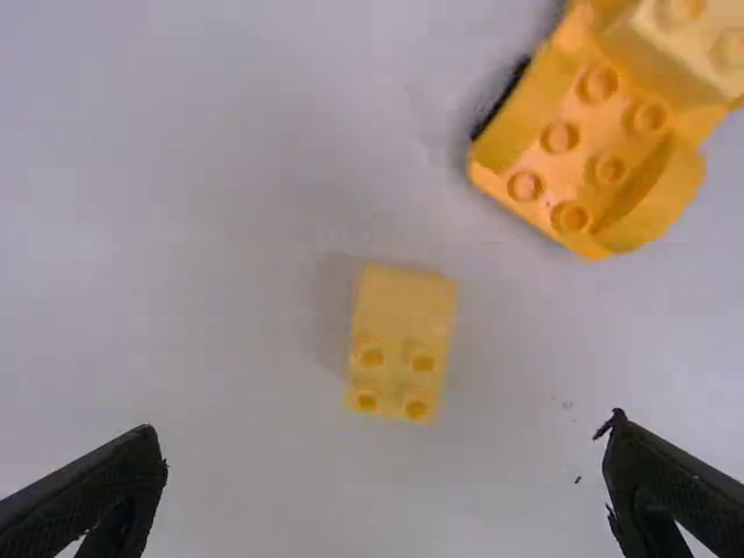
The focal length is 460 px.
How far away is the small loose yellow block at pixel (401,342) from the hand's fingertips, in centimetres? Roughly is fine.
Approximately 6 centimetres
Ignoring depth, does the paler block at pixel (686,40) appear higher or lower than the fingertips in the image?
Higher
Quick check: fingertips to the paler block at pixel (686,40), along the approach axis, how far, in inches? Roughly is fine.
Approximately 2 inches
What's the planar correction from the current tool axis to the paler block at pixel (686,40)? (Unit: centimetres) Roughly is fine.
7 centimetres to the right, 8 centimetres up
